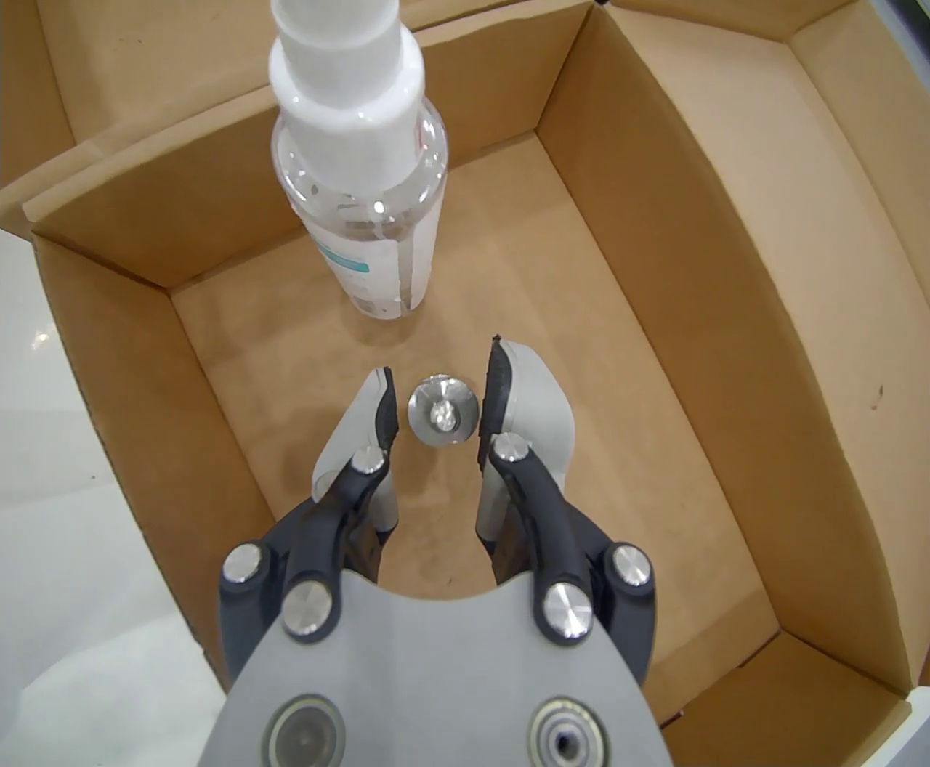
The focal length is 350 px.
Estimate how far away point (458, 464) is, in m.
0.17
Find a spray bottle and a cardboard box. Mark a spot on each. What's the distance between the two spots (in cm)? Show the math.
Spray bottle: pixel (360, 150), depth ≈ 6.1 cm
Cardboard box: pixel (666, 208), depth ≈ 13.9 cm
Offset in the image plane ≈ 10.8 cm
Depth offset = 13.9 − 6.1 = 7.8 cm
Distance = √(offset in the image plane² + depth offset²) = √(10.8² + 7.8²) = 13.3 cm
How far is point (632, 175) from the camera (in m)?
0.14
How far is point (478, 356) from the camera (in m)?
0.17
